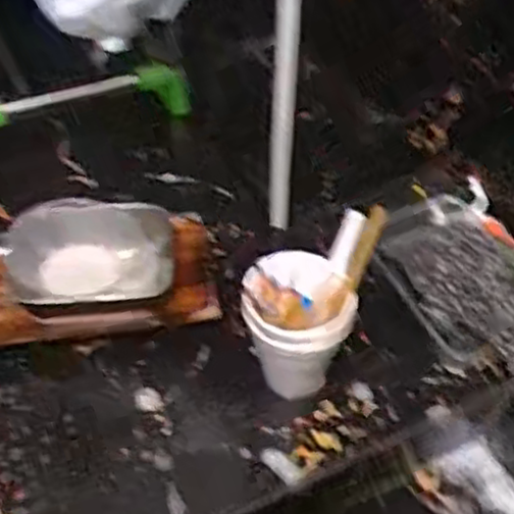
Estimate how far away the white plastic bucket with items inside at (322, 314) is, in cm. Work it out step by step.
Opposite edges: (348, 209), (288, 400)
Actual size ≈ 15.6 cm
Size in pixels = √((348 - 288)² + (400 - 209)²) = 200 px
Focal length ≈ 750 px
Distance from the camera = focal length · actual size / size in pixels = 750 · 15.6 / 200 = 58.5 cm
